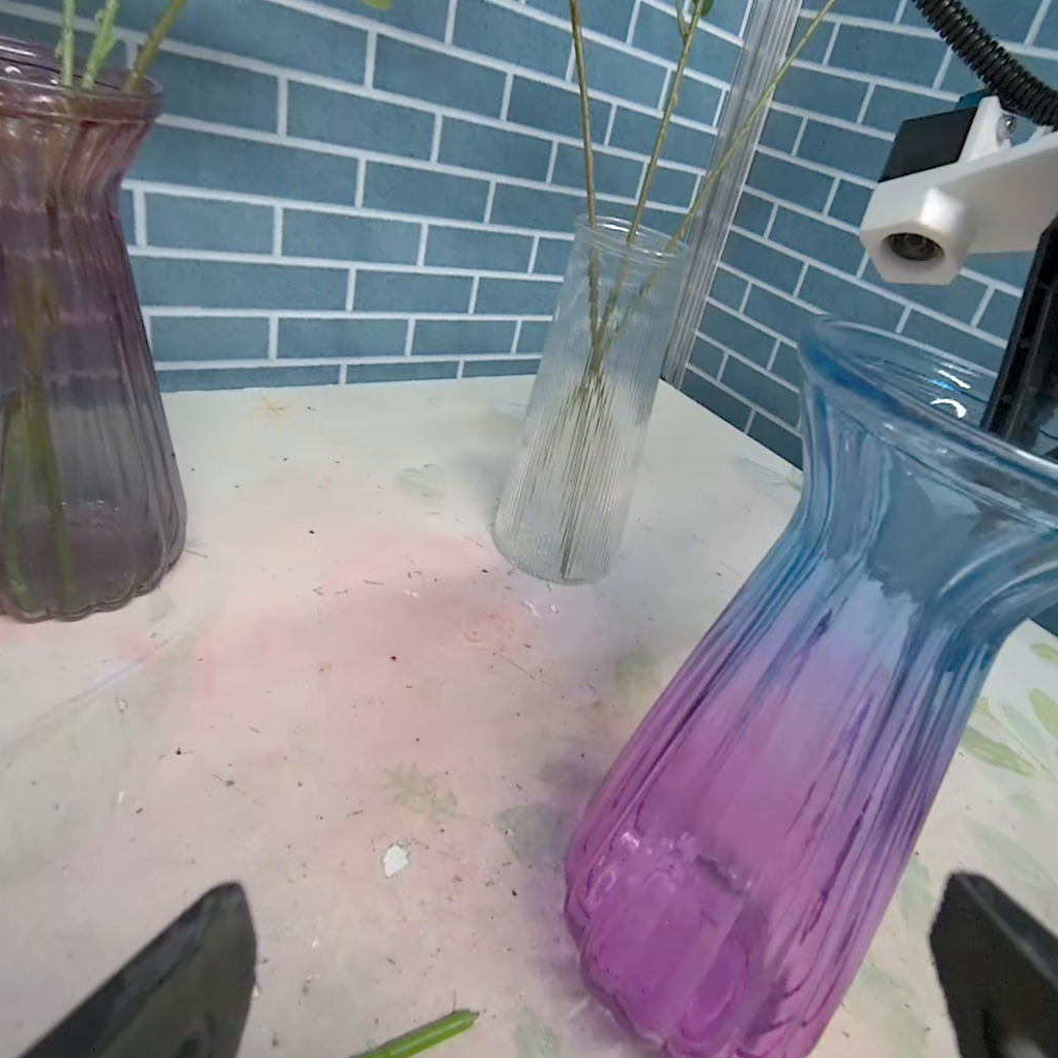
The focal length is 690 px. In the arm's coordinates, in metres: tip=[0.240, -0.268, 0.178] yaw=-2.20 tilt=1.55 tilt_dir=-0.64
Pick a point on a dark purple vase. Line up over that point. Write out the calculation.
Dark purple vase: at (43, 363)
Going straight down, the gripper lands: below the image
Offset right in the image ≈ -0.219 m
Offset up in the image ≈ 0.220 m
Image right, in the arm's axes = (cos(yaw), sin(yaw)) = (cos(-2.20), sin(-2.20)) = (-0.589, -0.808)
Image up, in the arm's axes = (-sin(yaw), cos(yaw)) = (0.808, -0.589)
Move = offset right * image right + offset up * image up = -0.219 * (-0.589, -0.808) + 0.220 * (0.808, -0.589) = (0.307, 0.047) m
New position = tip + move = (0.240, -0.268) + (0.307, 0.047) = (0.547, -0.221) m
Distance to move = sqrt(0.307^2 + 0.047^2) = 0.311 m
Lined up before the move (within 0.02 m)? 0.311 >= 0.02, so no
